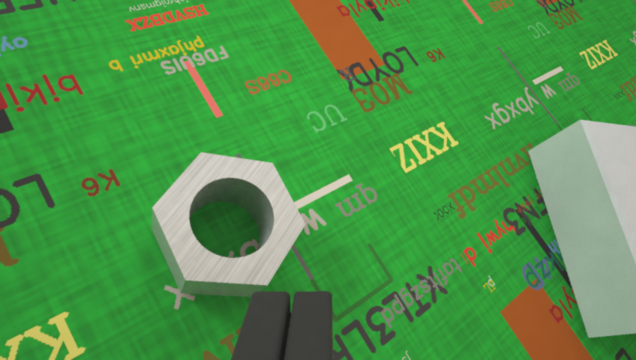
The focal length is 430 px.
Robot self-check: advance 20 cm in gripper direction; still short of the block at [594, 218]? No
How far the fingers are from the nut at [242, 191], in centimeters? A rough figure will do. Approximately 5 cm.
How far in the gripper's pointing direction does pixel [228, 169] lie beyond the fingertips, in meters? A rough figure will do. Estimated 0.03 m.
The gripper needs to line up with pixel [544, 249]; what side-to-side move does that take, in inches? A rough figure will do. Approximately 4 in right.
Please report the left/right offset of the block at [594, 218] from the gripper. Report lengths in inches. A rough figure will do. Looks like 5 in right.
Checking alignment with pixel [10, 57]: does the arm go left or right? It's left for pixel [10, 57].
